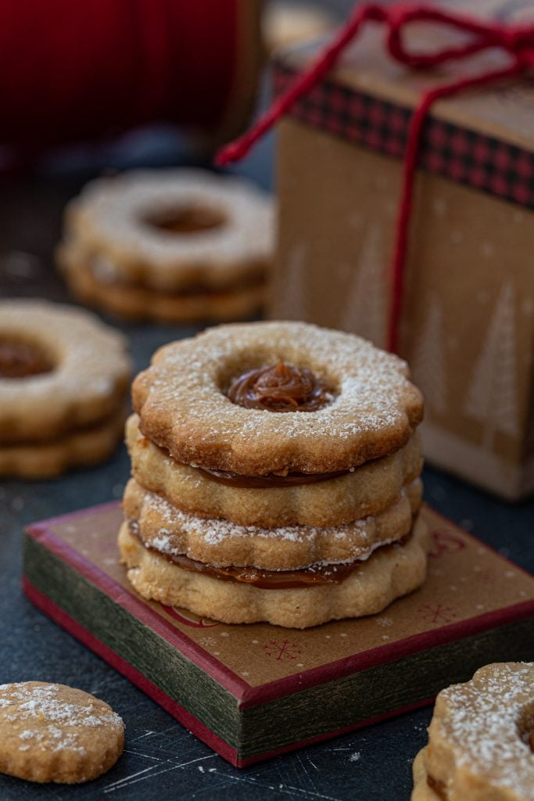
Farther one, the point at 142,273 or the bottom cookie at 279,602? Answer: the point at 142,273
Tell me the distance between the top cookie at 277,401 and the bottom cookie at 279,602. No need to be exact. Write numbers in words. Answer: four centimetres
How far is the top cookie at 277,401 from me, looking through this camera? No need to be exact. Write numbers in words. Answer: forty-two centimetres
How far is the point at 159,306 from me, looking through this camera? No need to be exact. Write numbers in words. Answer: fifty-nine centimetres
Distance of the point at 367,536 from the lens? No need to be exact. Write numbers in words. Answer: forty-one centimetres
